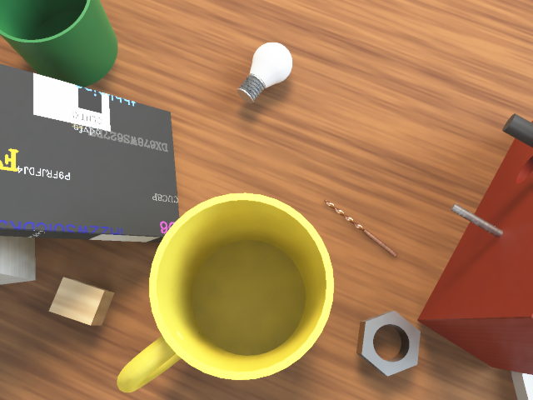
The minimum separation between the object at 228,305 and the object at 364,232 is 3.9 cm.
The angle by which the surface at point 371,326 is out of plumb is 89 degrees.
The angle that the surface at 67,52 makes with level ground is 89 degrees.
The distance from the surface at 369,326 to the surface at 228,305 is 8.5 cm.
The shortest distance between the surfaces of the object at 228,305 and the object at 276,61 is 8.7 cm.
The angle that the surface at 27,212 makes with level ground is 47 degrees.
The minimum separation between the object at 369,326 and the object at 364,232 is 3.4 cm.
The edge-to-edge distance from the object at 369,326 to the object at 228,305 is 3.2 cm.
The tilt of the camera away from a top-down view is 14 degrees.
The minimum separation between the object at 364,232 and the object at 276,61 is 8.0 cm.
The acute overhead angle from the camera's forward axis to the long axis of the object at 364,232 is 52 degrees.
